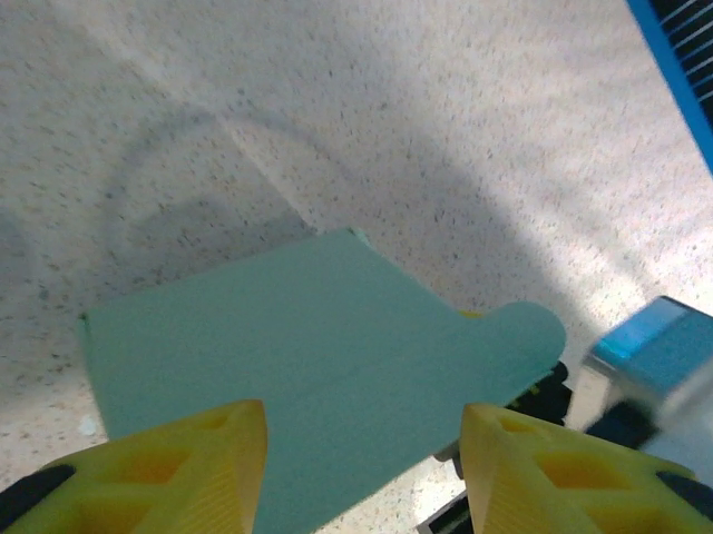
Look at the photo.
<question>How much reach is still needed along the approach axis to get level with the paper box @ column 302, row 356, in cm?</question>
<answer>about 7.4 centimeters</answer>
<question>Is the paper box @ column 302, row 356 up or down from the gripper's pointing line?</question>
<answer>down</answer>
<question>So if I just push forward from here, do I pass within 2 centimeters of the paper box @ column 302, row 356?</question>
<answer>no</answer>
